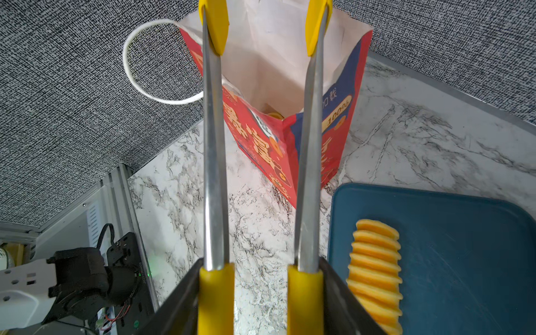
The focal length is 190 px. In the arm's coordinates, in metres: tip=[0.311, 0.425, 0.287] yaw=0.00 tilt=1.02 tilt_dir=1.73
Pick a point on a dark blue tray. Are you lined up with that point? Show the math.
Dark blue tray: pixel (468, 262)
Where the gripper would land if it went straight down: (300, 279)
Error right in the picture ≈ 0.239 m
Error up in the picture ≈ 0.021 m
Picture right, in the arm's axes = (cos(yaw), sin(yaw)) = (cos(0.00), sin(0.00)) = (1.000, 0.000)
Picture up, in the arm's axes = (-sin(yaw), cos(yaw)) = (0.000, 1.000)
Move = error right * picture right + error up * picture up = 0.239 * (1.000, 0.000) + 0.021 * (0.000, 1.000) = (0.239, 0.021) m
Goal = tip + move = (0.311, 0.425) + (0.239, 0.021) = (0.550, 0.446) m
Length of the move = sqrt(0.239^2 + 0.021^2) = 0.240 m
Lined up (within 0.02 m)? 0.240 >= 0.02, so no
